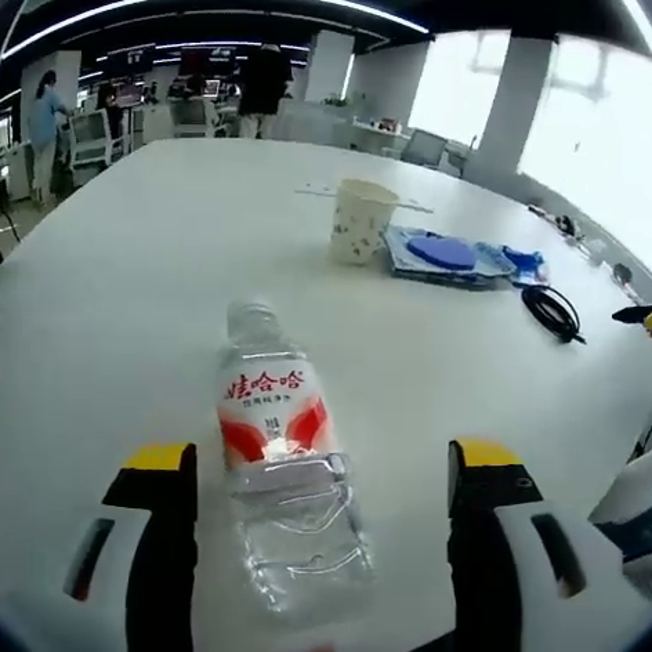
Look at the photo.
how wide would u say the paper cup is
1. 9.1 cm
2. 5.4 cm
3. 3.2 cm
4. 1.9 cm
2. 5.4 cm
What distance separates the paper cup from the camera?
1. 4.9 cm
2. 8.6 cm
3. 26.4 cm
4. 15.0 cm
3. 26.4 cm
